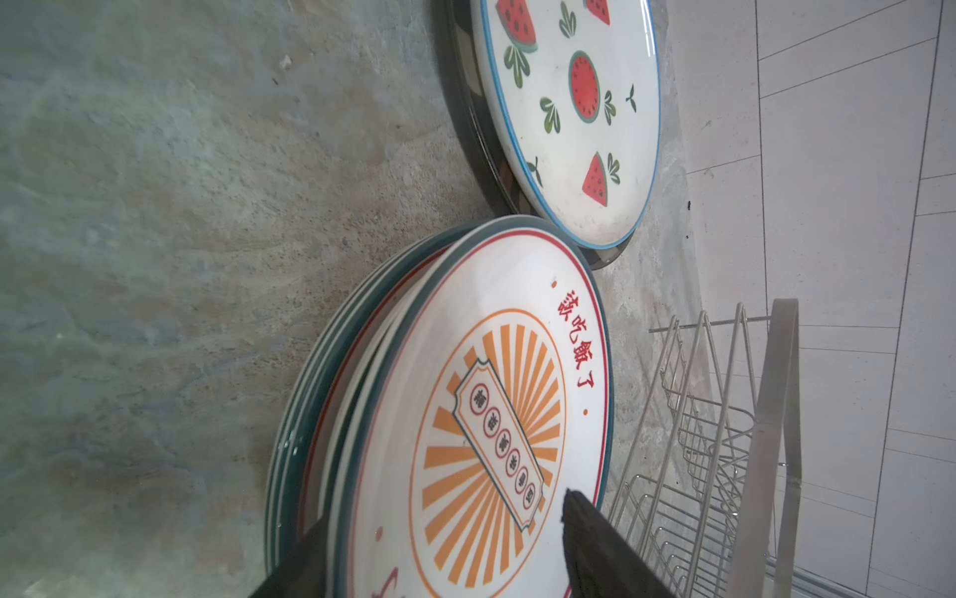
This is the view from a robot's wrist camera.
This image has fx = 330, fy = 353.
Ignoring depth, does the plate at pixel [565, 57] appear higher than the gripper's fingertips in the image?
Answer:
Yes
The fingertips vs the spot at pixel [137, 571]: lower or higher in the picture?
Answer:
Higher
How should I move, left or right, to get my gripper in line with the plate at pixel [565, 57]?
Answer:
Right
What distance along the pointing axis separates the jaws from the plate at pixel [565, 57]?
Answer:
189 millimeters
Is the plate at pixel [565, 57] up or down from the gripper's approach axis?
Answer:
Up
